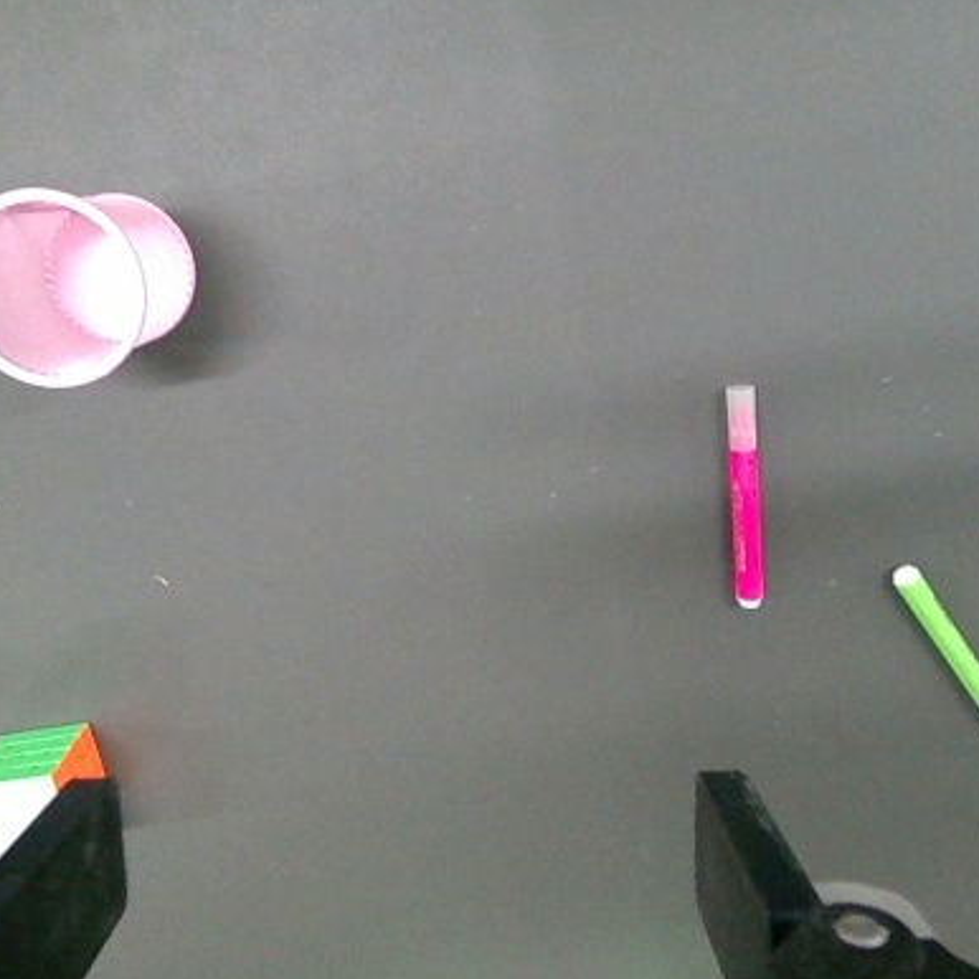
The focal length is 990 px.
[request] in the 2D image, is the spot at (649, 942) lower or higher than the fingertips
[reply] In the 2D image, the spot at (649, 942) appears lower than the fingertips.
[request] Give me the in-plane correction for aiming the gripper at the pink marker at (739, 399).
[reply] You'd go 16 cm right and 7 cm up.
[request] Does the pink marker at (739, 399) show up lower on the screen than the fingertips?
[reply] No.
